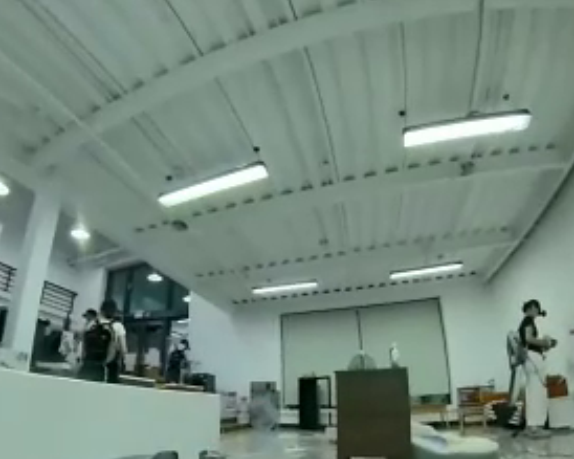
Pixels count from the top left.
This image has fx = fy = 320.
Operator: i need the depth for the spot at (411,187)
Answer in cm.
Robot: Roughly 384.3 cm.
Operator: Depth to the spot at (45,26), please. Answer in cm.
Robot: Roughly 176.1 cm.
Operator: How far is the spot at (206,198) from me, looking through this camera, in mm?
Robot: Roughly 3974 mm.
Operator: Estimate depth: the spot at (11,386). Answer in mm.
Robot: Roughly 295 mm.
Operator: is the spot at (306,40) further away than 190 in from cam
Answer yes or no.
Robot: No.
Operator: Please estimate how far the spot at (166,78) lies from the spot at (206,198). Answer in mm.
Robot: Roughly 1801 mm.
